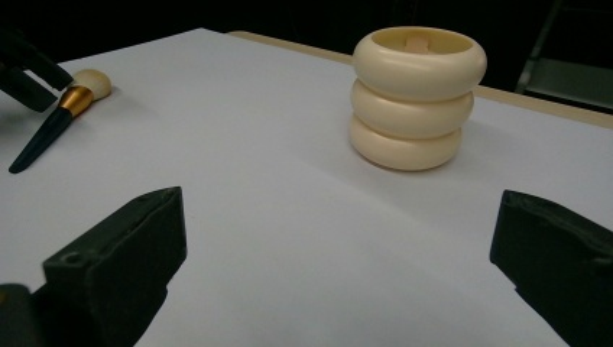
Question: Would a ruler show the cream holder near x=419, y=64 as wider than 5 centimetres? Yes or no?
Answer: Yes.

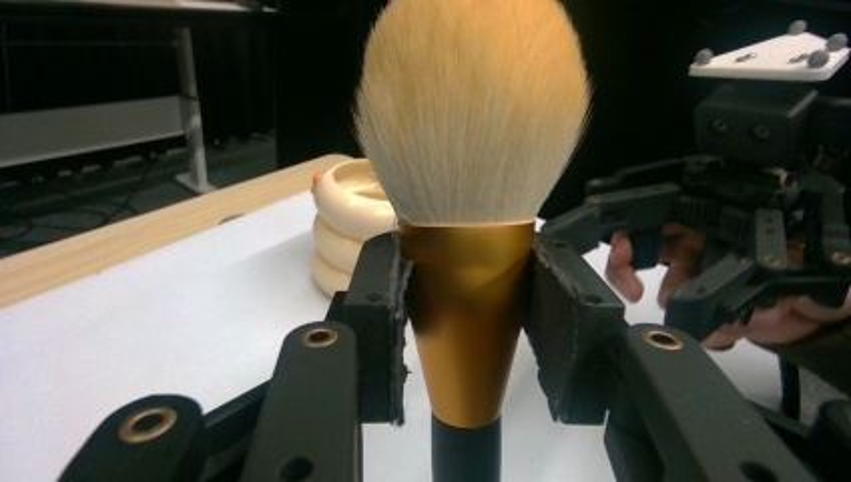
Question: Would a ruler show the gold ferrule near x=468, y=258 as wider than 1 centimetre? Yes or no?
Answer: Yes.

